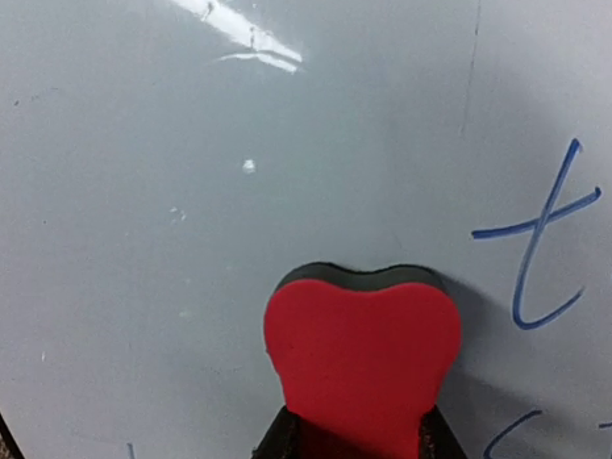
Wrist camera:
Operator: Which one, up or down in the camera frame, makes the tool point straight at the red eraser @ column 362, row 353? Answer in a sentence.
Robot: The gripper, to aim squarely at the red eraser @ column 362, row 353, must move in the image up.
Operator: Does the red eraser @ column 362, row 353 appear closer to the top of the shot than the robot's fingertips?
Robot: Yes.
